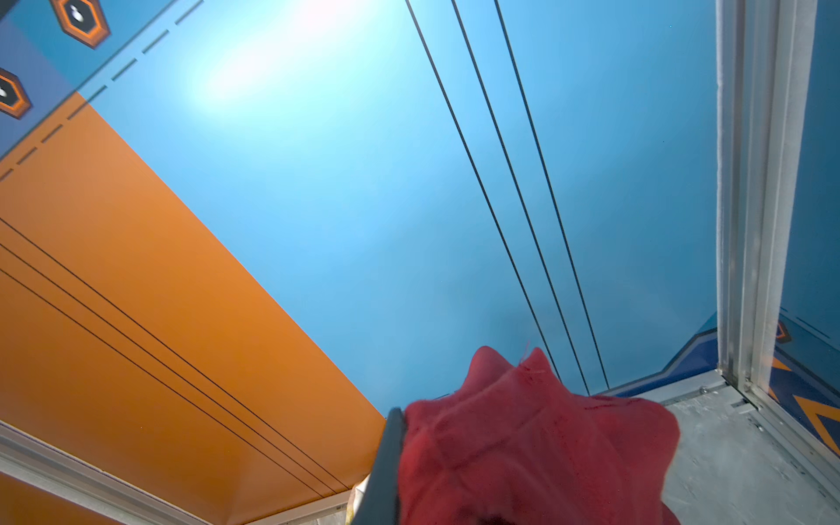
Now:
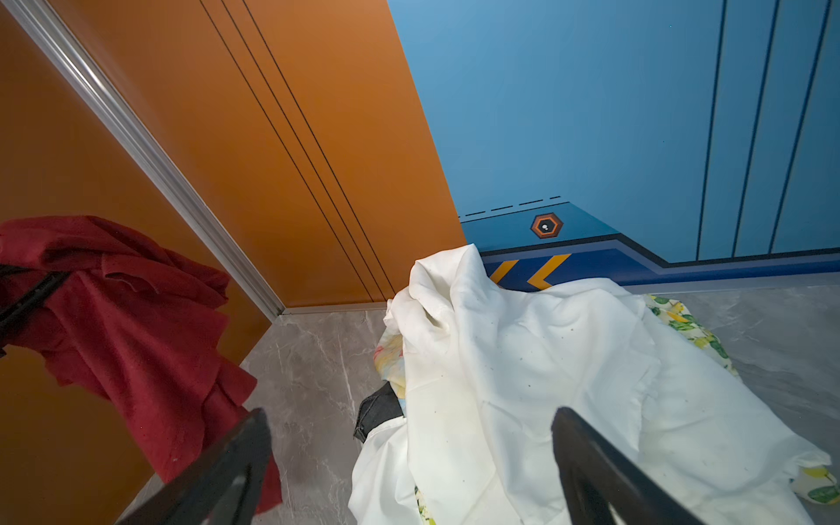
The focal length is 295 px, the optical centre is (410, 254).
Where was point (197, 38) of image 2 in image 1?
[77, 347]
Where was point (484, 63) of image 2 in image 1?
[372, 327]
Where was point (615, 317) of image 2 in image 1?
out of view
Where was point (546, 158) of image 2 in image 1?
[441, 370]
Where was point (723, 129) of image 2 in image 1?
[549, 335]
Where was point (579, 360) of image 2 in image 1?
out of view
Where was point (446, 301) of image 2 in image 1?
out of view
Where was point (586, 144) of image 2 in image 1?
[467, 357]
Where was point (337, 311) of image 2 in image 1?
out of view
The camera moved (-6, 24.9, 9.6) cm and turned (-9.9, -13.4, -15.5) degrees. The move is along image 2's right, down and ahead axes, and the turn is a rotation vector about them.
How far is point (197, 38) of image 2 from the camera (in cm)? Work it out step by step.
In image 1: (77, 347)
Lens distortion: small, but non-square pixels can throw off triangulation
Estimated depth ~ 48.1 cm
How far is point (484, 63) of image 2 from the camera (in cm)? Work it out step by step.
In image 1: (372, 327)
Lens distortion: small, but non-square pixels can throw off triangulation
Estimated depth ~ 37.7 cm
